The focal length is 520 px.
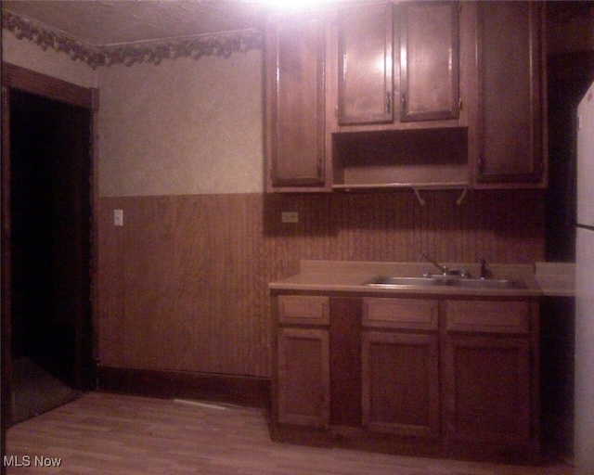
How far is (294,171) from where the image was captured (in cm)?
303

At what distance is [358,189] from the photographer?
308 centimetres

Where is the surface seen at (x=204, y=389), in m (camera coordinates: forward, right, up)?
(3.56, -0.63, -1.04)

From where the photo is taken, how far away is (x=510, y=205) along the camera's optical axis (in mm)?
3008

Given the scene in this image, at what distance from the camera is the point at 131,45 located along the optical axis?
12.2ft

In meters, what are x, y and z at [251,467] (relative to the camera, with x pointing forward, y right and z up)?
(2.58, -0.22, -1.14)

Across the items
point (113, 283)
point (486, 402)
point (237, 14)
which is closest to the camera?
point (486, 402)

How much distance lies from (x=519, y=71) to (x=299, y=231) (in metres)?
1.56

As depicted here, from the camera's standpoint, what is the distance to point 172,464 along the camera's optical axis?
2.62m

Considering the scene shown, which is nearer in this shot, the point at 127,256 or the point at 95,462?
the point at 95,462

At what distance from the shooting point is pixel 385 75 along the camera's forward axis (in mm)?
2867

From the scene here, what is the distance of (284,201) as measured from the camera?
3402 mm

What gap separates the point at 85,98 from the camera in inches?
148

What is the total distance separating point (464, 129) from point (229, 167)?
1.54 meters

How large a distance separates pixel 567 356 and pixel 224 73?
2708mm

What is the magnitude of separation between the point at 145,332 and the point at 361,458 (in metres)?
1.82

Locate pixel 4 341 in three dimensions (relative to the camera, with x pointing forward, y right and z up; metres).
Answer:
(2.04, -1.14, -0.41)

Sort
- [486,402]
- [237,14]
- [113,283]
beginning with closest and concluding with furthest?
[486,402] → [237,14] → [113,283]

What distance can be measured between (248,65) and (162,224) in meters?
1.24

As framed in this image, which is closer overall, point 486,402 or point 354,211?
point 486,402

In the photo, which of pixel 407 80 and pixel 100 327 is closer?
pixel 407 80

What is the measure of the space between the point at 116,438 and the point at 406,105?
2467 mm

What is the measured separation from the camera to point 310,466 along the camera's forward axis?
8.52 ft
